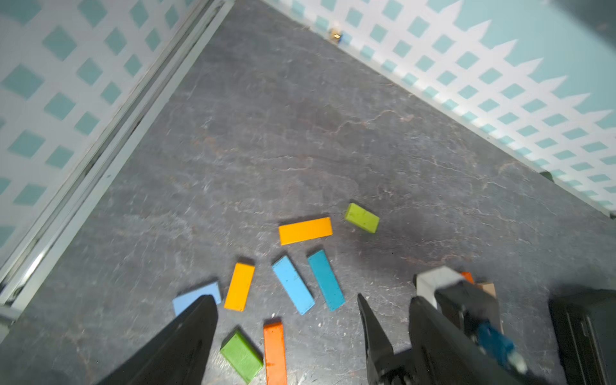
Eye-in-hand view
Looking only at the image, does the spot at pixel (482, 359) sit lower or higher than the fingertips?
lower
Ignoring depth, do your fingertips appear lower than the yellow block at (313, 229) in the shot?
yes
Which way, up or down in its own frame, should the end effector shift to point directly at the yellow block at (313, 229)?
down
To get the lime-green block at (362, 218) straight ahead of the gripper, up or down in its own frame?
down
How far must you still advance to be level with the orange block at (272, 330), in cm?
13.6 cm
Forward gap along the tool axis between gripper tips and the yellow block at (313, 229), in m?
0.234 m
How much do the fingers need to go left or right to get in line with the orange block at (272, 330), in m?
0.057 m left
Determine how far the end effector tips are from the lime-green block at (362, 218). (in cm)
31.2 cm
